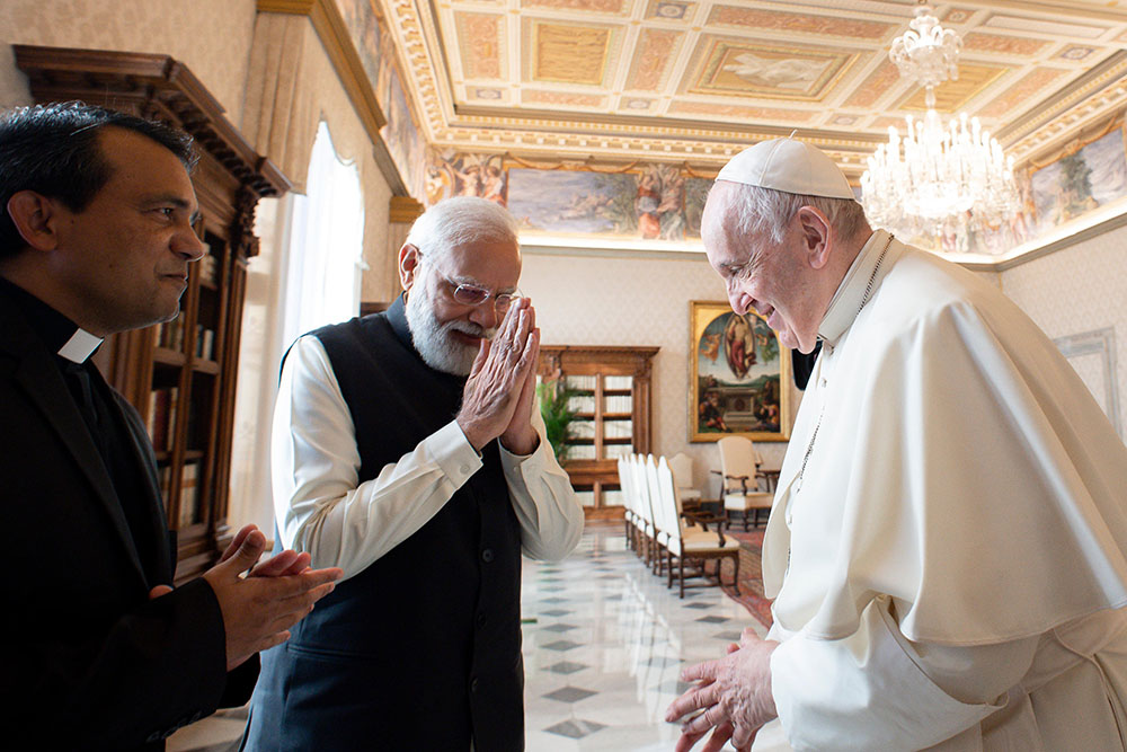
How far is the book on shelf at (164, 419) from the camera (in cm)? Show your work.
Endpoints: (164, 388), (158, 452)
Physical size ≈ 29.6 cm
Size in the image = sqrt((164 - 158)^2 + (452 - 388)^2) = 64 px
Focal length ≈ 660 px
Distance = focal length * physical size / size in the image = 660 * 29.6 / 64 = 305.2 cm
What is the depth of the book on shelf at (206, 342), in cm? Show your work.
Endpoints: (206, 327), (204, 359)
Physical size ≈ 16.6 cm
Size in the image = sqrt((206 - 204)^2 + (359 - 327)^2) = 32 px
Distance = focal length * physical size / size in the image = 660 * 16.6 / 32 = 342.4 cm
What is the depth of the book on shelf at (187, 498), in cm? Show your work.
Endpoints: (191, 461), (187, 527)
Physical size ≈ 32.6 cm
Size in the image = sqrt((191 - 187)^2 + (527 - 461)^2) = 66 px
Distance = focal length * physical size / size in the image = 660 * 32.6 / 66 = 326.0 cm
